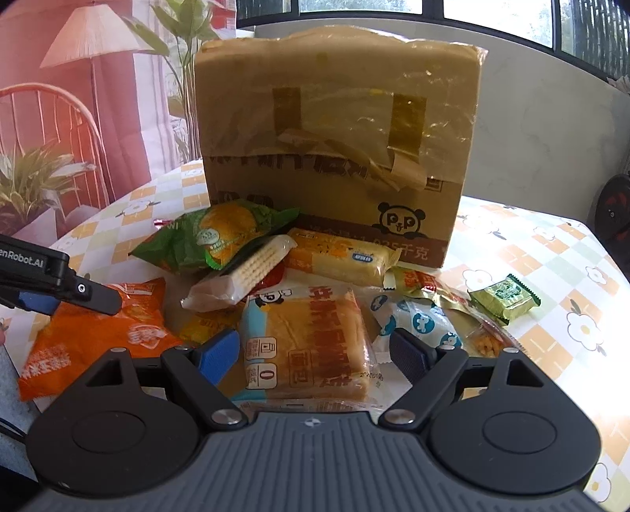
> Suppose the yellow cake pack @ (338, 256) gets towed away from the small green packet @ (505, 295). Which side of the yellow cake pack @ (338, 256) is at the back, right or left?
Right
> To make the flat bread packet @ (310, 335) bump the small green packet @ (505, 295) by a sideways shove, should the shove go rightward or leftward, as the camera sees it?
Rightward
